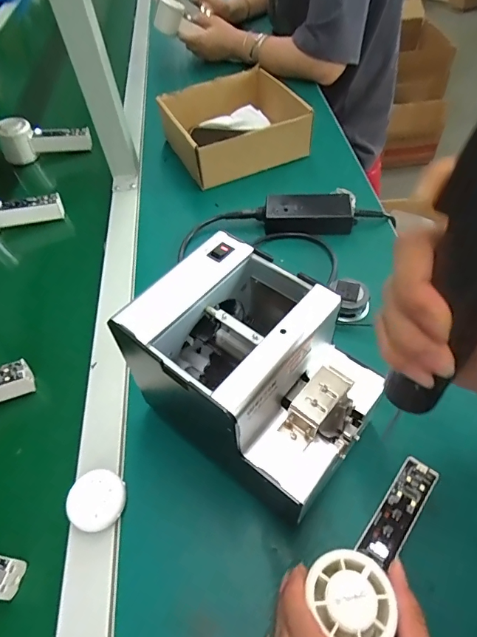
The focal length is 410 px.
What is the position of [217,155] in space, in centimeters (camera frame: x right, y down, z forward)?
(-3.2, -24.7, 62.9)

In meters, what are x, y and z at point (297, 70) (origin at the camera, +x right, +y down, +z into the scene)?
(0.127, -0.531, 0.886)

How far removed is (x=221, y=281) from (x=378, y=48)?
2.589 feet

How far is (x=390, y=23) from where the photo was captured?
0.823 m

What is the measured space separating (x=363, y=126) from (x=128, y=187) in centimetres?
65.4

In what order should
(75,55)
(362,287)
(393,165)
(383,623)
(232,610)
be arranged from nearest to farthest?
1. (383,623)
2. (232,610)
3. (362,287)
4. (75,55)
5. (393,165)

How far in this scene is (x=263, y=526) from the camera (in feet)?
1.171

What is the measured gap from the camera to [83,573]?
33.3 cm

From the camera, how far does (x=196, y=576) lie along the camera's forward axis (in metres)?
0.333

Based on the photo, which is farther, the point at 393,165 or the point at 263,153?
the point at 393,165

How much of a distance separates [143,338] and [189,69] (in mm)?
952

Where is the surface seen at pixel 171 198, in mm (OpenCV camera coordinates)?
(-106, -190, 656)

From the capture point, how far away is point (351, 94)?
0.940 metres

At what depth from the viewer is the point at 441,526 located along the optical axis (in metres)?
0.344

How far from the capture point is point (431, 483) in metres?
0.330

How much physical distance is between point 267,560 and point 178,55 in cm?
107.3

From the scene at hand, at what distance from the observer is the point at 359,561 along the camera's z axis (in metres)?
0.279

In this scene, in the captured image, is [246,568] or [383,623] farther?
[246,568]

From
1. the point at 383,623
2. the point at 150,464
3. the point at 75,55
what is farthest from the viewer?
the point at 75,55

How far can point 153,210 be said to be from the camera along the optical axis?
2.148ft

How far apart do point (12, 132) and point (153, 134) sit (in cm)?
24.5

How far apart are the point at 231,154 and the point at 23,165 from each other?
0.421m

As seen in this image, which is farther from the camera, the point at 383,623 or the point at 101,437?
the point at 101,437
